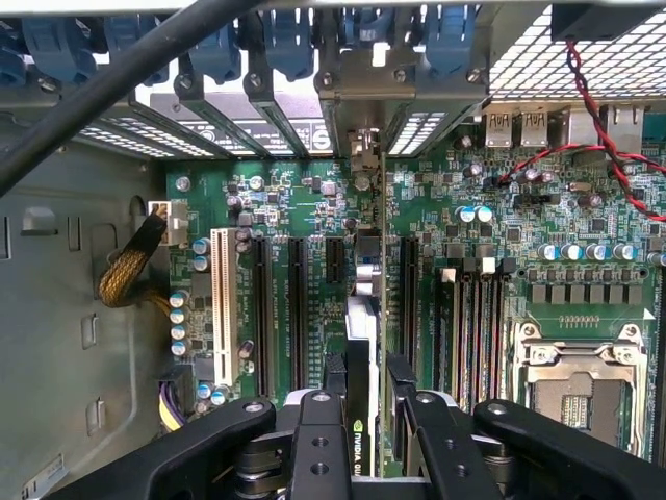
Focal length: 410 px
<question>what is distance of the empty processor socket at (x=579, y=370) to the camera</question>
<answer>approximately 22.4 cm</answer>
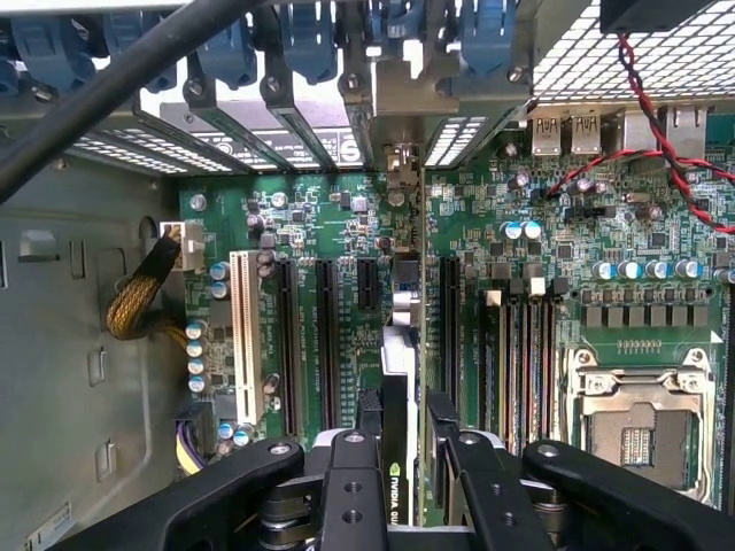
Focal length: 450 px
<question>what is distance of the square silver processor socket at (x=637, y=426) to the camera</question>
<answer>approximately 22.6 cm</answer>
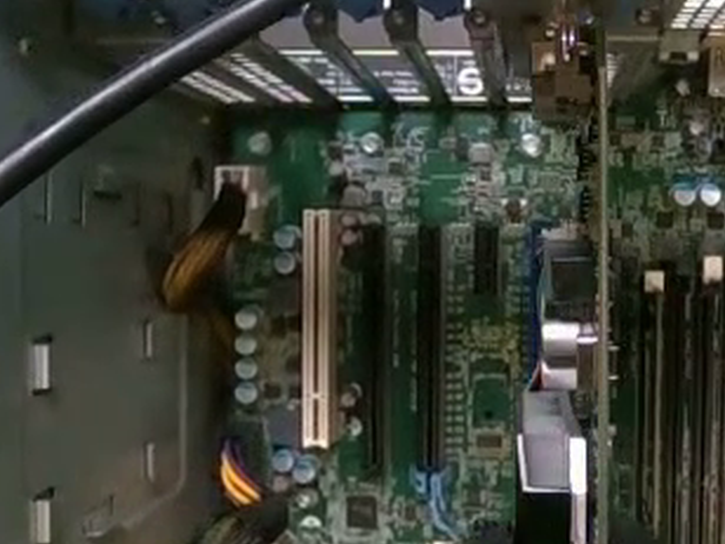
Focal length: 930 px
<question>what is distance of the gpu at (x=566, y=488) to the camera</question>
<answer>approximately 12.7 cm</answer>
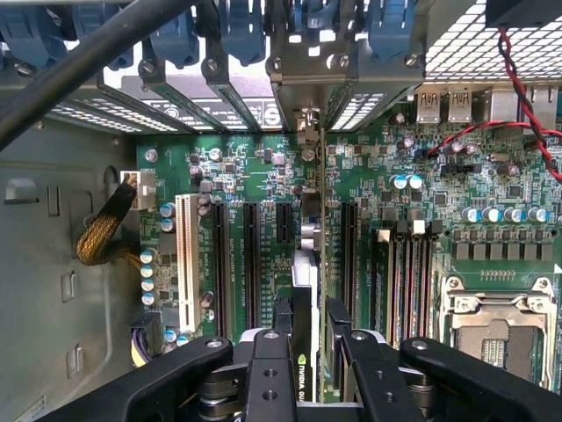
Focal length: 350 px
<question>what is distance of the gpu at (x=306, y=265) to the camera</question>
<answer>approximately 15.2 cm</answer>
